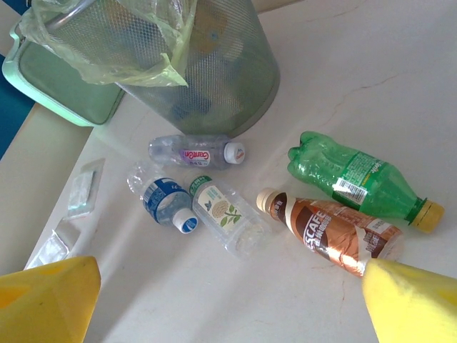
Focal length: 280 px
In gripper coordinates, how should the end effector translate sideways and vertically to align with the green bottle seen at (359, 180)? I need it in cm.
right by 13.0 cm, down by 6.2 cm
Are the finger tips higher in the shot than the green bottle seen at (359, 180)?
no
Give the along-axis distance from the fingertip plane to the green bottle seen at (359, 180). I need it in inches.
7.1 in
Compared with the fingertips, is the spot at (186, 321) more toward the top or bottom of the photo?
bottom
